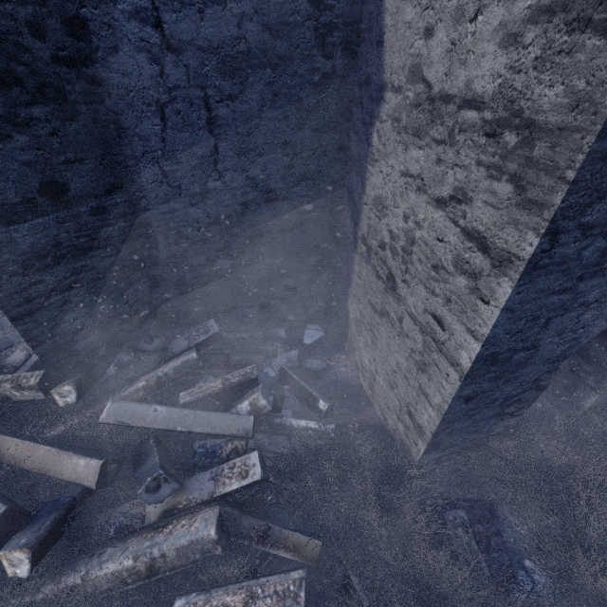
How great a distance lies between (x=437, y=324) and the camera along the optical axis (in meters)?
2.43

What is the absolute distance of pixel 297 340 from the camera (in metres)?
4.75

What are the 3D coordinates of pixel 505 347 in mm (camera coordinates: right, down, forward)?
(1414, 309, 2129)

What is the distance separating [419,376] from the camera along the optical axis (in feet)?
9.11

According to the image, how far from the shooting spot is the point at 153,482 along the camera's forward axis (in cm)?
232

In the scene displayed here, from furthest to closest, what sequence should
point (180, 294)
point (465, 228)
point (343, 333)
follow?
point (343, 333), point (180, 294), point (465, 228)

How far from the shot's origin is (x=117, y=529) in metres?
2.44

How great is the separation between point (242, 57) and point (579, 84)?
260 cm

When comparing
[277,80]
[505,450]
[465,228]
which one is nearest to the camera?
[465,228]

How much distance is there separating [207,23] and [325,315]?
368cm

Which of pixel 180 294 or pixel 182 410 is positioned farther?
pixel 180 294

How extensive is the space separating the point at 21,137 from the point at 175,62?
1381mm

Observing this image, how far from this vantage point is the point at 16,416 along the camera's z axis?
3.31 meters

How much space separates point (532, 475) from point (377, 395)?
159 centimetres

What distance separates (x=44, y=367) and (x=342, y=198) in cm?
411

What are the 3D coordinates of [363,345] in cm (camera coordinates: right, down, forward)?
(77, 54, 389)

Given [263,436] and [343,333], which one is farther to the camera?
[343,333]

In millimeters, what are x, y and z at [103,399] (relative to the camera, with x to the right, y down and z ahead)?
(-2212, 1067, 3363)

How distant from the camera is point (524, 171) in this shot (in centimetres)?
158

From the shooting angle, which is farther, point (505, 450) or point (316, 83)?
point (505, 450)

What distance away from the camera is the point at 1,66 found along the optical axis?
214 centimetres

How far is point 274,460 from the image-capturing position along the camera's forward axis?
2812mm

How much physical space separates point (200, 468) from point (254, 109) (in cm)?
349
